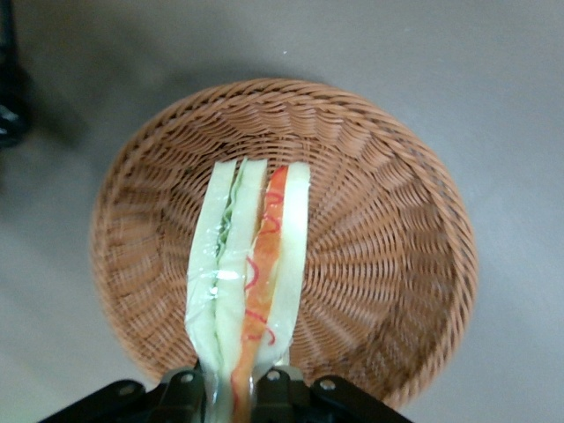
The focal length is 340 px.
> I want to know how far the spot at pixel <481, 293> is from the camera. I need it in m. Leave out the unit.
0.300
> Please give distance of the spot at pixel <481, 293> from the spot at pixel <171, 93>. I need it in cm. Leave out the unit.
31.8
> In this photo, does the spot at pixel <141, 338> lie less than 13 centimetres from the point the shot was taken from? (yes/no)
No.
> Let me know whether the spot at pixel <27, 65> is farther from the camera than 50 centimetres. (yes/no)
No.
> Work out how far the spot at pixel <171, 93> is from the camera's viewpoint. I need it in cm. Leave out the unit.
28.4
